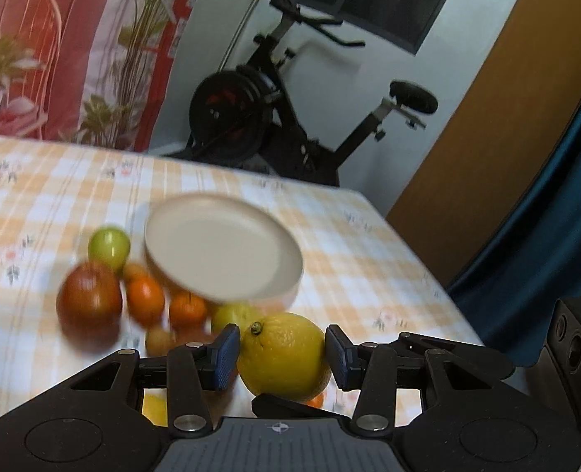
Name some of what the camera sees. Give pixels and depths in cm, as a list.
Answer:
- smooth round beige plate (221, 247): 37.6 cm
- checked tablecloth (370, 251): 53.6 cm

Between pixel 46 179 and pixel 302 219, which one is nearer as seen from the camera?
pixel 46 179

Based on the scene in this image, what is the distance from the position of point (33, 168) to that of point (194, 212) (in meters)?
0.27

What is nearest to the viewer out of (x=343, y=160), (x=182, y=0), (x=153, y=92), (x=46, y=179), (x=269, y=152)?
(x=46, y=179)

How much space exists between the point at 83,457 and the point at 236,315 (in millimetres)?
221

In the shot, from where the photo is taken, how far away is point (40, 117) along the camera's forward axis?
514mm

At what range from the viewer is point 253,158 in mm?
1584

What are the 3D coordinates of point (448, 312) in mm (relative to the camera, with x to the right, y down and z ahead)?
(283, 131, 490)

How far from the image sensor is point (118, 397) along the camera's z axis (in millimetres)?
61

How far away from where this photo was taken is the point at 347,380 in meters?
0.10

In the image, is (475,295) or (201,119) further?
(201,119)

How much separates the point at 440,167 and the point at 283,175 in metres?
0.77

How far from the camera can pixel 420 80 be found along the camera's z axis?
4.048 ft

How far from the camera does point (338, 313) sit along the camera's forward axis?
0.38 meters

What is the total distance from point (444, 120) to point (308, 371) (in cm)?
145.5

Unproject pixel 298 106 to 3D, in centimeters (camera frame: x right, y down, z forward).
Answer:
(4.7, -67.3, 151.6)

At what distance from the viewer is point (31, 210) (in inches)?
10.97

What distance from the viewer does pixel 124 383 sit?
0.229 feet
